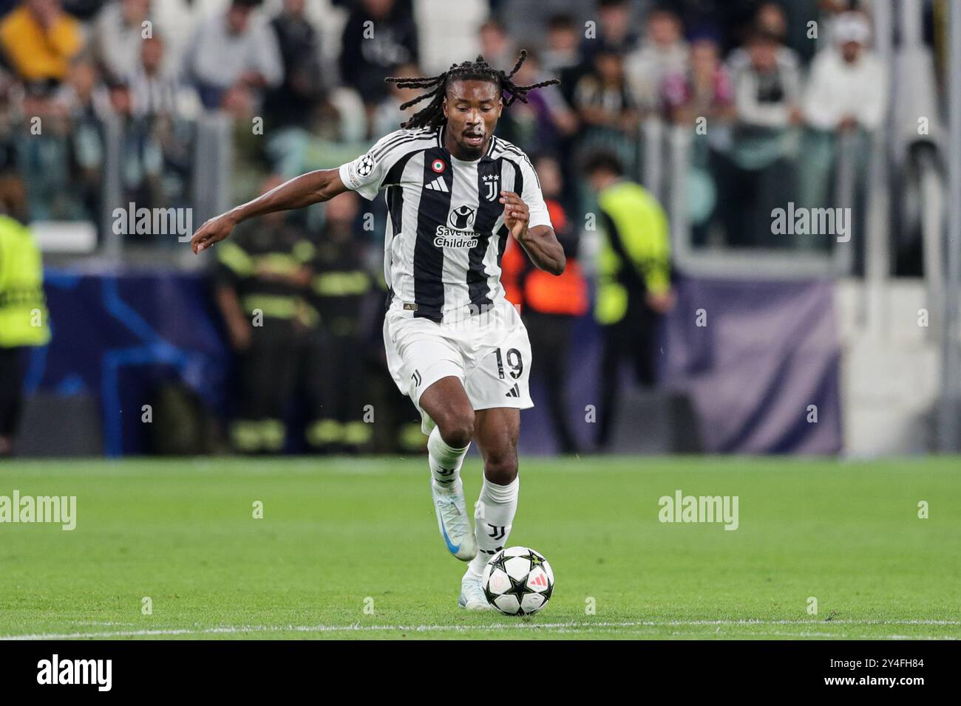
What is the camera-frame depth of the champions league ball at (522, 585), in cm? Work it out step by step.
Edges: (482, 581), (554, 581)
Actual span parallel to the image plane ≈ 31.2 cm
Apparent span = 554 - 482 = 72 px
Focal length ≈ 1850 px
Depth = focal length * actual span / apparent span = 1850 * 31.2 / 72 = 801.7 cm
